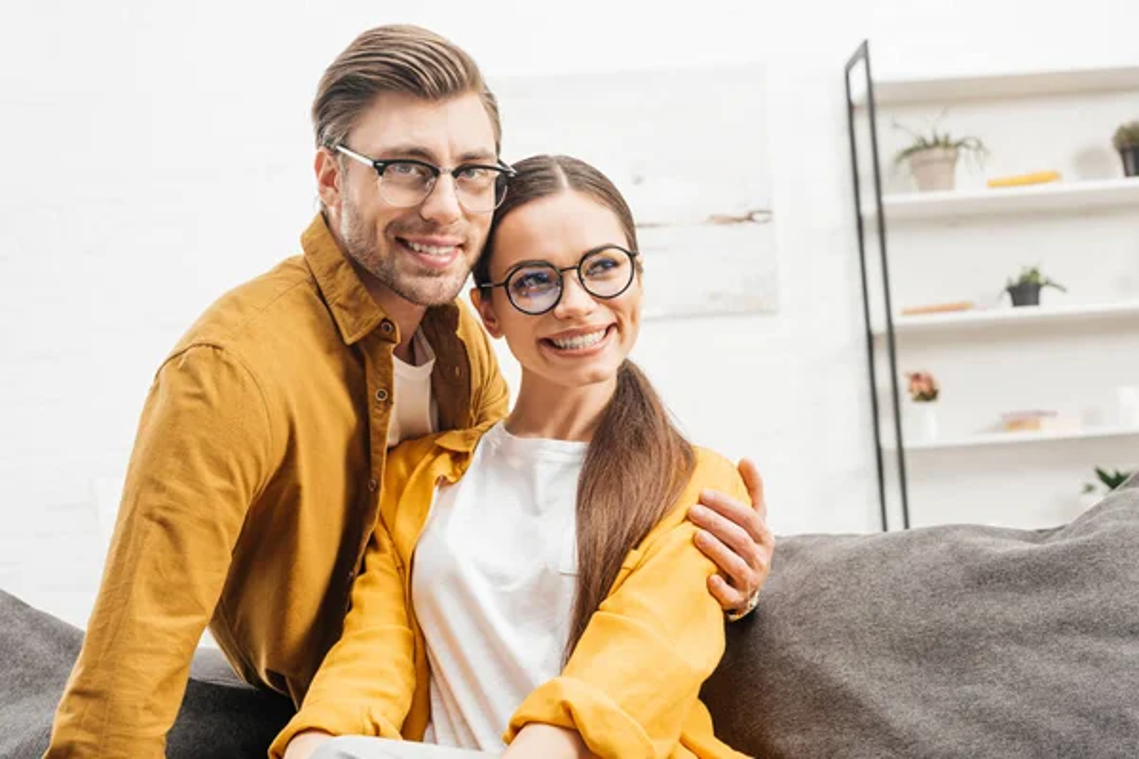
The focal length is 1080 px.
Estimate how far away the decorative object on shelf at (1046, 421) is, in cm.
361.5
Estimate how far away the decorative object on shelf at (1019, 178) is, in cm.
361.3
